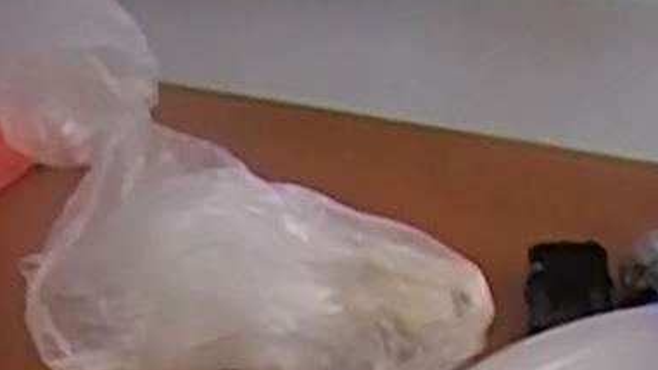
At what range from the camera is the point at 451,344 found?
2.302 ft

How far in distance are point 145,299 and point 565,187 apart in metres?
0.454

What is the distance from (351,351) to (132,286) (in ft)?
0.413

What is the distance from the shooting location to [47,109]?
1078 millimetres

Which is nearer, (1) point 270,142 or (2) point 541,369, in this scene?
(2) point 541,369

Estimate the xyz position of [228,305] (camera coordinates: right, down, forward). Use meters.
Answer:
(-0.054, 0.065, 0.677)

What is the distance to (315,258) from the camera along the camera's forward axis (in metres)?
0.689

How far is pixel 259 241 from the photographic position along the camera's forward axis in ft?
2.214

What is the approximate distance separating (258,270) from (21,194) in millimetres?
407

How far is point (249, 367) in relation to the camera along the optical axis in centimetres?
72.5

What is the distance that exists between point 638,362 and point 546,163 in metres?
0.446

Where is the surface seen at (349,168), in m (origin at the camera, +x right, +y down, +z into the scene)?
(0.017, -0.014, 1.054)

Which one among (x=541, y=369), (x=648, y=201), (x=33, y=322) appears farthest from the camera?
(x=648, y=201)

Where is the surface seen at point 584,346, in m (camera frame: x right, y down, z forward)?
(0.116, 0.073, 0.569)

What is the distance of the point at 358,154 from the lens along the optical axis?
105.3 centimetres

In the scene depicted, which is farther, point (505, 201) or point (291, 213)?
point (505, 201)

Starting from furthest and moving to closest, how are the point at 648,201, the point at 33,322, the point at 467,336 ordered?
the point at 648,201 → the point at 467,336 → the point at 33,322

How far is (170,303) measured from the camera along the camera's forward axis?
0.668 metres

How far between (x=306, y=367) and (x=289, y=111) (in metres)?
0.410

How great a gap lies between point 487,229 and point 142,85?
0.403m

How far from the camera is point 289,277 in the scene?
683 millimetres

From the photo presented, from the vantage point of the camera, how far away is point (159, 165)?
680 mm

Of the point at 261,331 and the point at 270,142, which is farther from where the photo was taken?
the point at 270,142
